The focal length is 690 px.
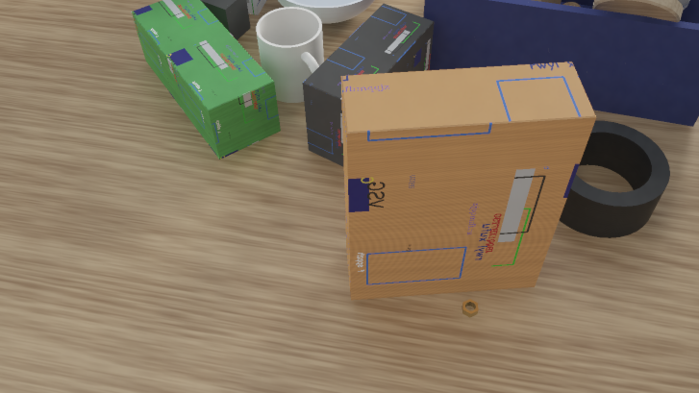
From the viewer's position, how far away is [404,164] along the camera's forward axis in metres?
0.471

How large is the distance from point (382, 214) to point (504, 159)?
9.9 centimetres

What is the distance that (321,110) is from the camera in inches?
25.97

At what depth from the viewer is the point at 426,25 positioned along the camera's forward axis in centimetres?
69.9

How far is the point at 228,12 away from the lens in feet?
2.627

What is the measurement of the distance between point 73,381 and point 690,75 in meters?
0.644

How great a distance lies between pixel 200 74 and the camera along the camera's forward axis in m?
0.692

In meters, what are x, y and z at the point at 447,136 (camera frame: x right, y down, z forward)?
(0.065, -0.039, 0.452)

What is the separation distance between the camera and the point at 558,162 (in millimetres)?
481

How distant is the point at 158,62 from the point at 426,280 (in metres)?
0.394

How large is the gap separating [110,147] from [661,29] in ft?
1.869

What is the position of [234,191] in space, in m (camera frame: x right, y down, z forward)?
(-0.116, -0.005, 0.687)

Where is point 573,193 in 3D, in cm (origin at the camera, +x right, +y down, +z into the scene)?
(20.3, -0.3, 62.2)

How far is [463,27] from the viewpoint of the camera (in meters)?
0.716

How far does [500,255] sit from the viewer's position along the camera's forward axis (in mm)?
567

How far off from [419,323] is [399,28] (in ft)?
0.984

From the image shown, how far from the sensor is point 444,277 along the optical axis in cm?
58.8
